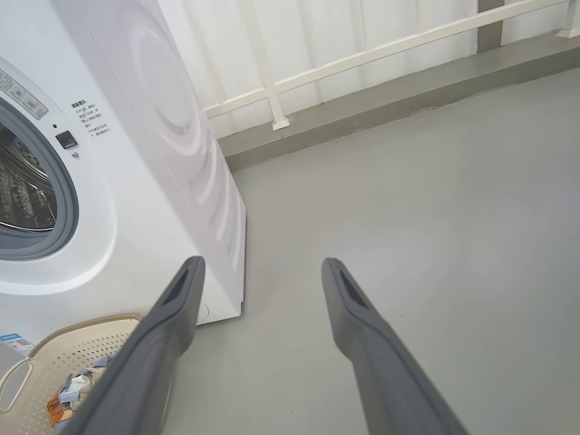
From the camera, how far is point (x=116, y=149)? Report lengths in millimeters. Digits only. 372
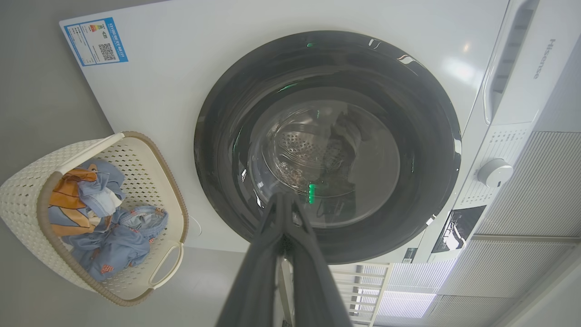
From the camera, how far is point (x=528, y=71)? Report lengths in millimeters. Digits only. 309
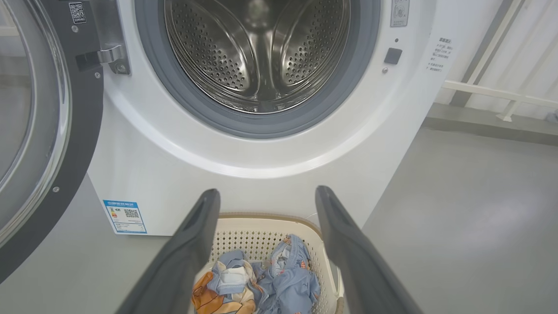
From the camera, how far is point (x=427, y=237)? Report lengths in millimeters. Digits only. 690
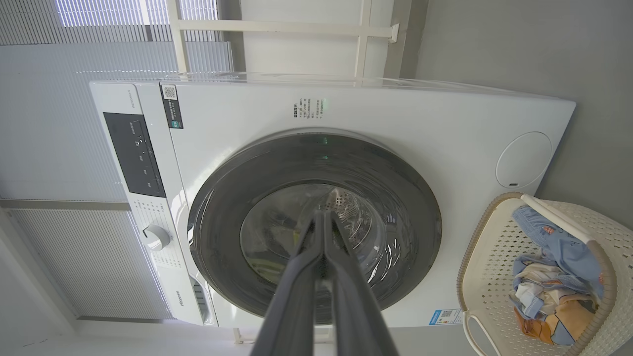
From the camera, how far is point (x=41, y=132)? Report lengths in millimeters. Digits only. 1447
